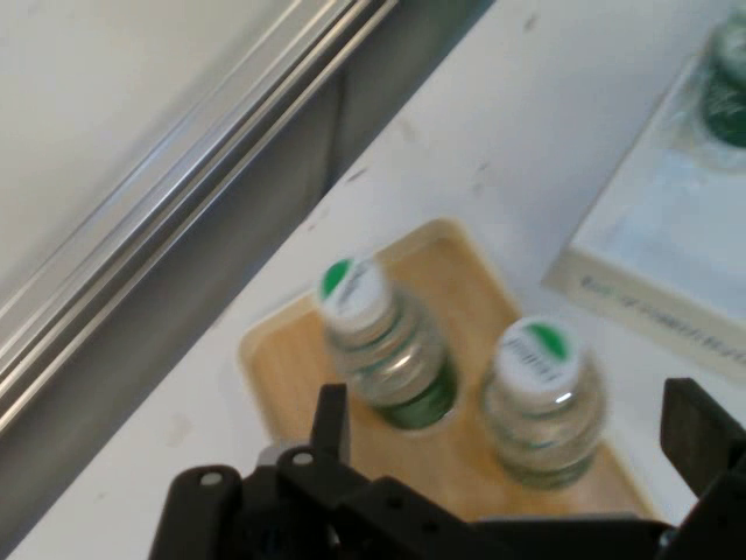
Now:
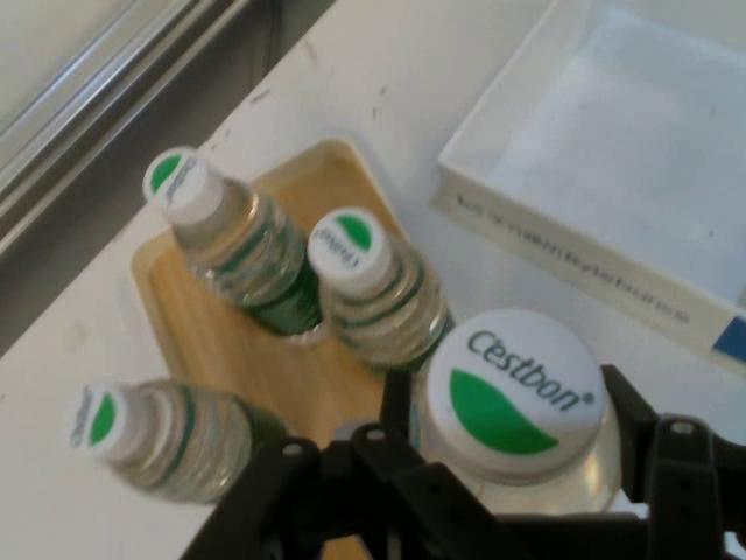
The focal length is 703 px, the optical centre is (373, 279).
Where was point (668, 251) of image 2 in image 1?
out of view
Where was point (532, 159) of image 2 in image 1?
[650, 236]
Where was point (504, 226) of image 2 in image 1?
[636, 310]
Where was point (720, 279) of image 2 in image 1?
out of view
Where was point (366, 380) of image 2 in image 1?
[492, 475]
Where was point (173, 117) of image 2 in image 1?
[248, 190]
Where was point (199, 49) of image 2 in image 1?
[281, 126]
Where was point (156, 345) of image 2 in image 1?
[264, 434]
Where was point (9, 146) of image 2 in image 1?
[99, 228]
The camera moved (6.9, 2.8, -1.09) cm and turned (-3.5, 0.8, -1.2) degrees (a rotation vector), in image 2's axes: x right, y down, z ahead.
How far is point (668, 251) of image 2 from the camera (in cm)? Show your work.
Same point in image 1: out of view, so can't triangulate
Estimated depth ≈ 43.4 cm
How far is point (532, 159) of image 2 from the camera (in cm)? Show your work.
Same point in image 1: (650, 236)
Lens distortion: small
With the camera's turn undone = (650, 236) rotated by (3.5, -0.8, 1.2) degrees = (641, 199)
Disparity in x = 641 - 532 = 109 px
Pixels from centre = 641 - 373 = 268 px
Depth = (focal length · move right - pixels from centre · move ahead) / disparity = (703 · 6.9 - 268 · (-1.09)) / 109 = (4850.7 - (-292.12)) / 109 = 5142.82 / 109 = 47.2 cm
